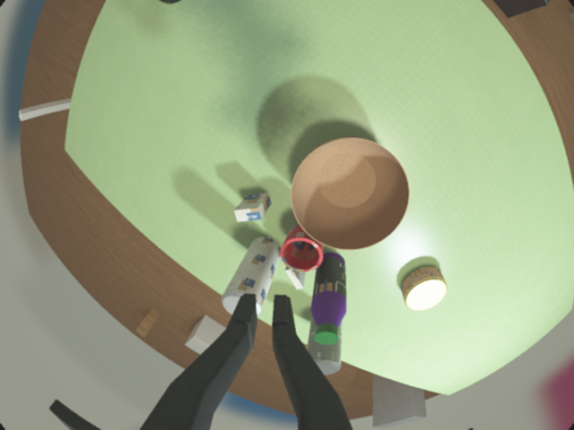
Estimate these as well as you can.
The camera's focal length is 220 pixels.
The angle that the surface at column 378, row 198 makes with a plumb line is 39 degrees.
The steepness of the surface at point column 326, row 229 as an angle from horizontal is 74 degrees.
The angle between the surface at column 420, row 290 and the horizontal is 1 degree.
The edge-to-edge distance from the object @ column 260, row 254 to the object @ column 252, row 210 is 5.5 centimeters.
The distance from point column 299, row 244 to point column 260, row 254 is 6.3 centimeters.
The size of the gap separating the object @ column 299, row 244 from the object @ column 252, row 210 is 4.1 centimeters.
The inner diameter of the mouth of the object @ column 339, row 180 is 13.2 centimeters.
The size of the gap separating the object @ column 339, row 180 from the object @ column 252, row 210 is 4.8 centimeters.
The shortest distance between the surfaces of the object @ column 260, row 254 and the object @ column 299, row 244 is 2.5 centimeters.
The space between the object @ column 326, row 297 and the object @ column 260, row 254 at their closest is 6.1 centimeters.
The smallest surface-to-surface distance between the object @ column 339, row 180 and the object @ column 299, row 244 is 0.6 centimeters.
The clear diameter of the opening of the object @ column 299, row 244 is 4.8 centimeters.
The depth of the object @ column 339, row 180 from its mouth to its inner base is 6.7 centimeters.
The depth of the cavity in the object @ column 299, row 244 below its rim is 6.2 centimeters.
